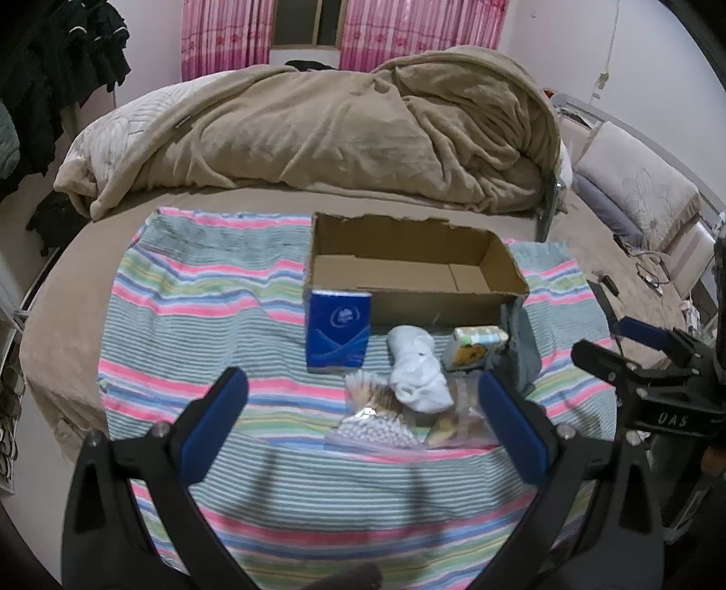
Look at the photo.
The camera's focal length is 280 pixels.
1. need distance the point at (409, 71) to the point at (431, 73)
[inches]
3.2 in
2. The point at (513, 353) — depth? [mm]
255 mm
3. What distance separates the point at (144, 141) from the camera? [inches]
14.3 in
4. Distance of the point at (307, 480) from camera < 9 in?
Yes
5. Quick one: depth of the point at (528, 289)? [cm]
28.8 cm
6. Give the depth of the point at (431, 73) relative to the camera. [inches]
18.4 in
